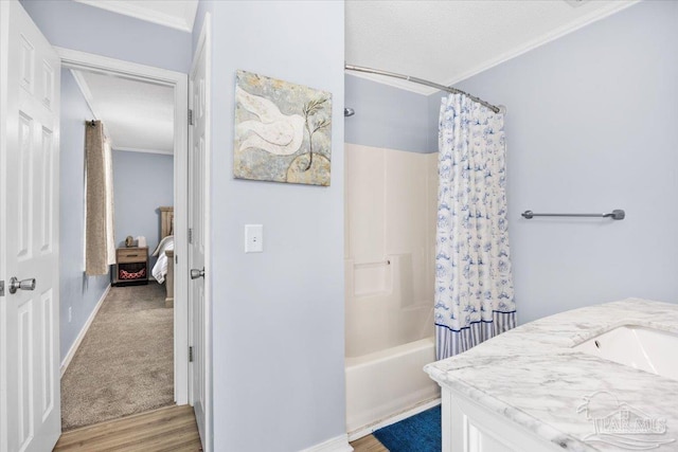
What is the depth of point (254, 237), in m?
1.45
